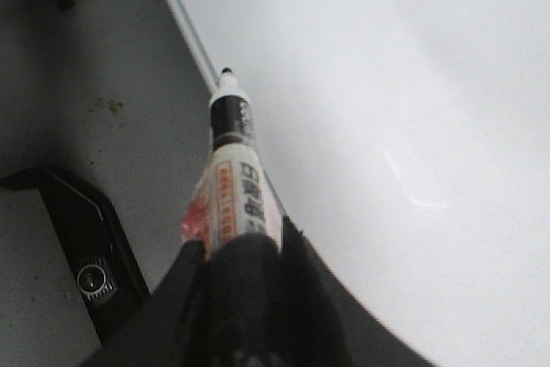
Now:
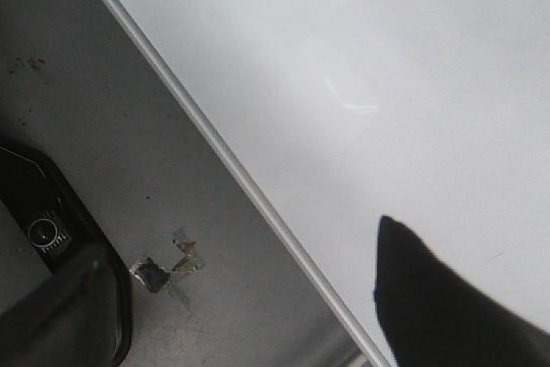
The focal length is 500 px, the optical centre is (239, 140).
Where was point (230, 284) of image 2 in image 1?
hidden
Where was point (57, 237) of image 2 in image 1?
[104, 286]
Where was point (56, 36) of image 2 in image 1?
[138, 83]
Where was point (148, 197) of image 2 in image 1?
hidden
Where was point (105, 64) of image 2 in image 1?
[179, 117]
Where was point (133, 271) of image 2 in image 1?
hidden
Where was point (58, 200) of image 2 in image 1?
[111, 246]
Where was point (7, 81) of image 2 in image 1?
[85, 118]
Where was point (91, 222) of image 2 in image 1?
[136, 273]
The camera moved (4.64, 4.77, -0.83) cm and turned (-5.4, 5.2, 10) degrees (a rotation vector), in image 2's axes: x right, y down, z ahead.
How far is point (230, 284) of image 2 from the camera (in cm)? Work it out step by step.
Match in image 1: hidden, so can't triangulate
Estimated depth ~ 110.4 cm
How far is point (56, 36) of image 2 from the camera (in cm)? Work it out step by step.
Match in image 1: (138, 83)
Lens distortion: small
Without the rotation = (138, 83) rotated by (5.4, -5.2, -10) degrees = (75, 56)
Shift in y = 56 - 36 = 20 px
Pixels from centre = 56 - 140 = -84 px
Depth = (focal length * move down - pixels from centre * move ahead) / shift = (500 * 4.77 - (-84) * (-0.83)) / 20 = (2385 - 69.72) / 20 = 2315.28 / 20 = 115.8 cm
